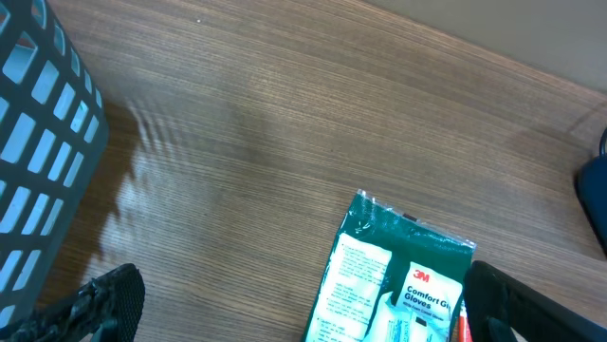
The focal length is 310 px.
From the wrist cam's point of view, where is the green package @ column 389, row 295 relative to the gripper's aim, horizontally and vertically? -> Right by 78 millimeters, down by 153 millimeters
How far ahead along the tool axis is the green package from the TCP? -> 132 millimeters
